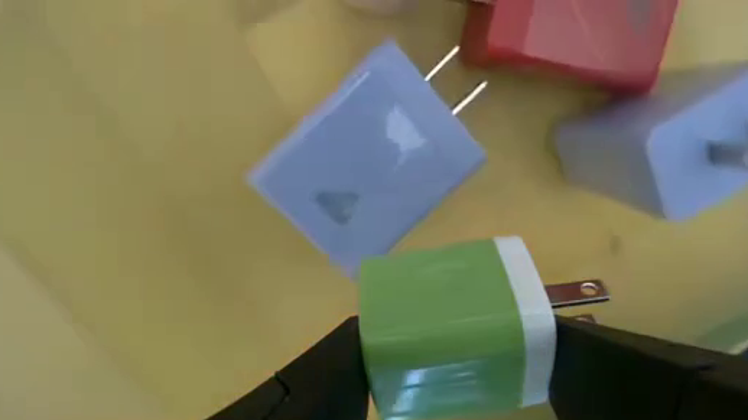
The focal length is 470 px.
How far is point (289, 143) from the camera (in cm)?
12.7
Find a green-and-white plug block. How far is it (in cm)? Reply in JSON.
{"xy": [448, 339], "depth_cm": 9.0}
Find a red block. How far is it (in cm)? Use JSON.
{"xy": [571, 35], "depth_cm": 13.2}
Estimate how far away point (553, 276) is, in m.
0.184
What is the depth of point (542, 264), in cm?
18.1
